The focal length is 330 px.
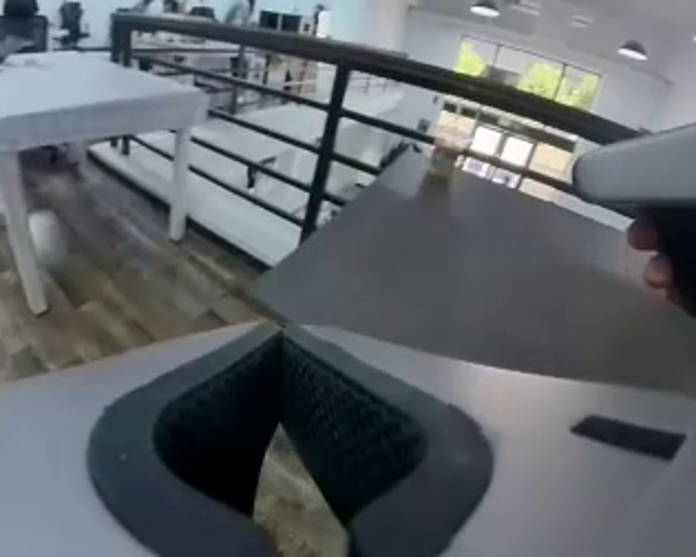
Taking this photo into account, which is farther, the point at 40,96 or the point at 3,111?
the point at 40,96

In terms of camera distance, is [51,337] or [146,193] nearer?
[51,337]

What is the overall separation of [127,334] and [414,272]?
107.1 centimetres

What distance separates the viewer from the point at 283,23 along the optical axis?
3.763 meters

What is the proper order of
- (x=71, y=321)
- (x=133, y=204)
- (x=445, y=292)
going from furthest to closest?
1. (x=133, y=204)
2. (x=71, y=321)
3. (x=445, y=292)

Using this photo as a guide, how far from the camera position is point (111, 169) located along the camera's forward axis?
5.740ft

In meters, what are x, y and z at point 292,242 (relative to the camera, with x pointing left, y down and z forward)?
(0.271, -0.174, 1.663)

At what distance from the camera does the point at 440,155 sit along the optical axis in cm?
85.6

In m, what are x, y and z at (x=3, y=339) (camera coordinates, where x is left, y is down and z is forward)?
(1.150, 0.316, 0.845)

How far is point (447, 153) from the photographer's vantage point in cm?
83.9

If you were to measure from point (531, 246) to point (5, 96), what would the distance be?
1496 millimetres

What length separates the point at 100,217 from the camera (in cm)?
145.0

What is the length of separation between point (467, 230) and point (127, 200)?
1.794m

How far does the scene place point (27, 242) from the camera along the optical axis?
2.563 ft

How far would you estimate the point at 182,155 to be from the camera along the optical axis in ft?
4.093

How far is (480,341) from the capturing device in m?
0.449

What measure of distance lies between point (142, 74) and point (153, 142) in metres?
0.999

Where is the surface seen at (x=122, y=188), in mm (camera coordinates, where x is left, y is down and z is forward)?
(1347, -470, 1682)

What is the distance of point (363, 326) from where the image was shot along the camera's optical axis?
411 millimetres

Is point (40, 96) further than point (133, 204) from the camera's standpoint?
No

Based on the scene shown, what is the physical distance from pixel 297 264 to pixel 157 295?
1.062 metres

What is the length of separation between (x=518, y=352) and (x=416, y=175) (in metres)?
0.546

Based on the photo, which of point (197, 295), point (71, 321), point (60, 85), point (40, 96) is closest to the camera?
point (40, 96)
